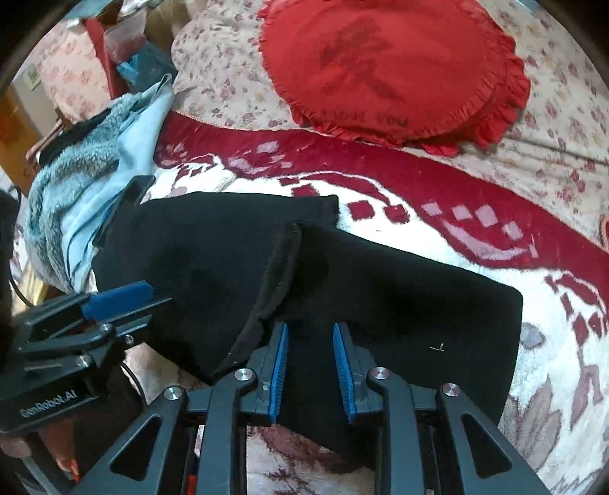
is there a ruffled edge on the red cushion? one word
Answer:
Yes
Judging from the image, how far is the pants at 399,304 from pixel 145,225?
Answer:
I'd say 255 mm.
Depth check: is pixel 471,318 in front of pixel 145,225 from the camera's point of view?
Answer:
Yes.
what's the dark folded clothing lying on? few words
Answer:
on a red and white patterned blanket
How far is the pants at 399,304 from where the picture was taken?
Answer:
It's about 115 mm away.
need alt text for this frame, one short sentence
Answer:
A robot gripper reaches toward a folded black garment on a patterned bed.
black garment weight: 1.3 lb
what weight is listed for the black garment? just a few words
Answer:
1.3 lb
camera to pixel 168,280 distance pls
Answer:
That's 172 mm.
